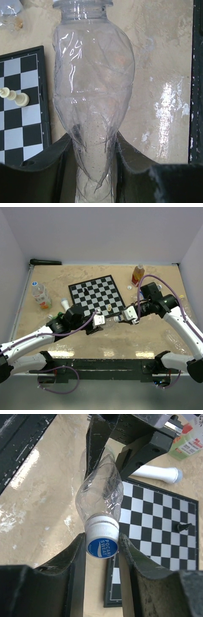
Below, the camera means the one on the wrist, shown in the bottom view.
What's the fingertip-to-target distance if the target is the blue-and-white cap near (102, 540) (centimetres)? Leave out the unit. 1.7
